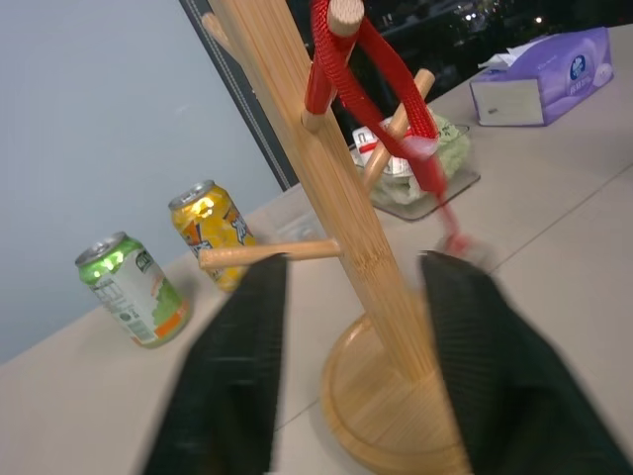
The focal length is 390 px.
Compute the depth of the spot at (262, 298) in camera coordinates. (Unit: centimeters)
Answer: 8.1 centimeters
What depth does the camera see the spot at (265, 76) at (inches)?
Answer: 5.5 inches
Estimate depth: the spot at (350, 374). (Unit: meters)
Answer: 0.234 meters
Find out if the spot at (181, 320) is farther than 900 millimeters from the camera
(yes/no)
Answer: no
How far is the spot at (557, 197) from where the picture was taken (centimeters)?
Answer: 31.9 centimeters
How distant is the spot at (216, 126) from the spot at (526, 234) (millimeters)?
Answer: 630 millimeters
